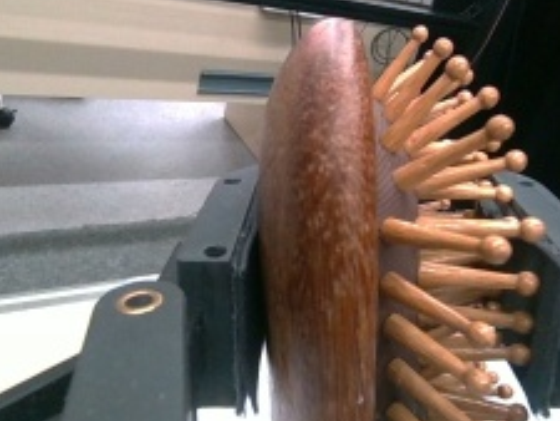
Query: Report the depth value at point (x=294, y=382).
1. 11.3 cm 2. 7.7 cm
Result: 2
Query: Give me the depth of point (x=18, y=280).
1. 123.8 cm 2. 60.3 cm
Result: 1
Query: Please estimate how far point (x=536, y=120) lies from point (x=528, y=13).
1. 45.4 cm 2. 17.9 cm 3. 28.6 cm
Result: 3
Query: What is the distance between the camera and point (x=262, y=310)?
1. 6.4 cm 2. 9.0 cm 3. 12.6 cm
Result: 2
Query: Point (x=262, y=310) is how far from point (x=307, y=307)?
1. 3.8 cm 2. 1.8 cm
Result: 2
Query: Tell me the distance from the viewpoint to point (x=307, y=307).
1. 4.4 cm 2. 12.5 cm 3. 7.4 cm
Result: 3
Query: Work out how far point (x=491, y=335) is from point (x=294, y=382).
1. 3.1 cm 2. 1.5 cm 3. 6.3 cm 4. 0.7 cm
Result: 1
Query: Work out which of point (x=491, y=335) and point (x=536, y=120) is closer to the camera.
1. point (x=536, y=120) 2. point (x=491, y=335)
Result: 2
